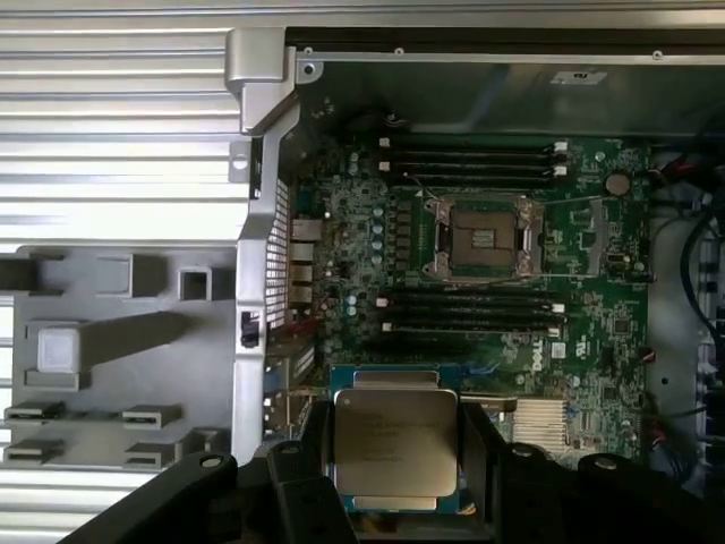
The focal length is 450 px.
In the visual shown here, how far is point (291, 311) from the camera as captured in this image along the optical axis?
37.0 centimetres

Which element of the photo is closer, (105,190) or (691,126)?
(691,126)

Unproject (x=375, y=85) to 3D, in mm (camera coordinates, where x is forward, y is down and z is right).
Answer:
(291, -126, 9)

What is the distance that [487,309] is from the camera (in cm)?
38.7

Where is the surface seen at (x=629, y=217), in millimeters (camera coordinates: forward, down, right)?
(385, -52, 233)

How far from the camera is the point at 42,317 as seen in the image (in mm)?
417

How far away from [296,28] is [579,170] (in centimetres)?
27.1

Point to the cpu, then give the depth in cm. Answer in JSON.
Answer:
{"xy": [395, 440], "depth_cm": 13.9}

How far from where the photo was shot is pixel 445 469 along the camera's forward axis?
0.14 m

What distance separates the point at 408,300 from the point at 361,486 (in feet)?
0.84

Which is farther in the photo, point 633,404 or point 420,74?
point 633,404

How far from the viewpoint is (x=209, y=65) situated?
41.8 centimetres

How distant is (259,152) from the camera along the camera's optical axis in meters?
0.26

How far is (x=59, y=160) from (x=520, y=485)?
49.3 centimetres

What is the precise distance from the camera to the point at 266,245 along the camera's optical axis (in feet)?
0.81

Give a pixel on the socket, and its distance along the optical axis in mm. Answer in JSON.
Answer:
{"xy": [482, 238], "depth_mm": 387}

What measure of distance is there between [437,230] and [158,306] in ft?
0.88

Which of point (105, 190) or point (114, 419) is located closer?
point (114, 419)

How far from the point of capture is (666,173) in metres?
0.38
